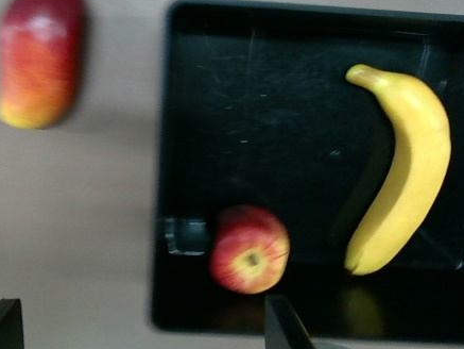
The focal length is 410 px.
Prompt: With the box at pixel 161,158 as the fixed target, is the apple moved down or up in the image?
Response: Up

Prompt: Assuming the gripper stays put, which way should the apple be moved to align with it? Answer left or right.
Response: Left

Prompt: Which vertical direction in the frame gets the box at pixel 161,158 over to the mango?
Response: Up

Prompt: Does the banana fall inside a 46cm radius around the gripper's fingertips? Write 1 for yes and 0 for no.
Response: 1

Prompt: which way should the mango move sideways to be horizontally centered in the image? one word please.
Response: Right

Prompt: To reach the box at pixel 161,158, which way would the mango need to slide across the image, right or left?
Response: Right

